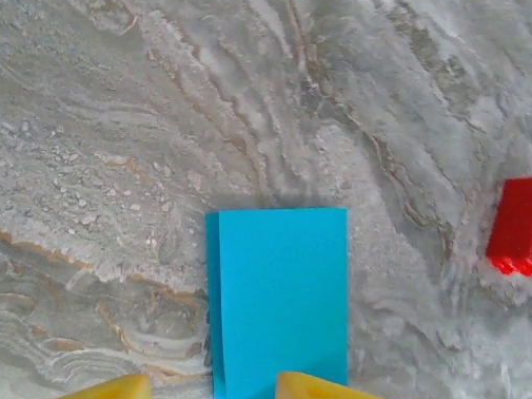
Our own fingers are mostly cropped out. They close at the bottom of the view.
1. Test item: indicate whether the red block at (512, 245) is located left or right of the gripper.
Right.
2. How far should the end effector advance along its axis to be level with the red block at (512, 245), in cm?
Approximately 23.8 centimeters.
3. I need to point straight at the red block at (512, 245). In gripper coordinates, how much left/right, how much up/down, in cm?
25.1 centimeters to the right / 7.8 centimeters down.
